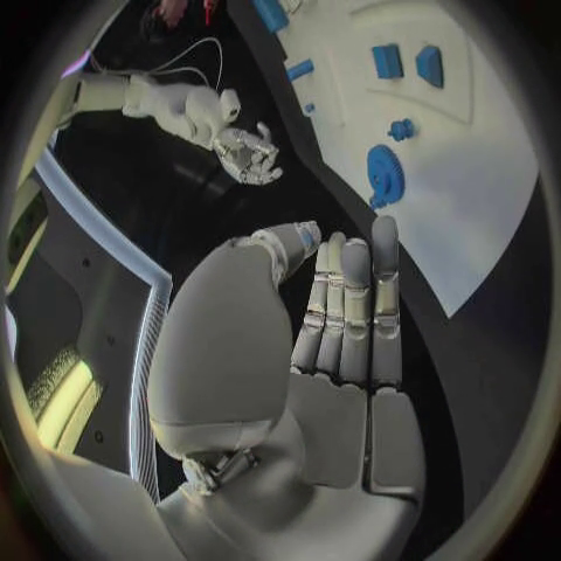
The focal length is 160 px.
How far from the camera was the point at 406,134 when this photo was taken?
0.08 m

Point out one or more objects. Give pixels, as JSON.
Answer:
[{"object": "gear", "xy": [383, 174]}]
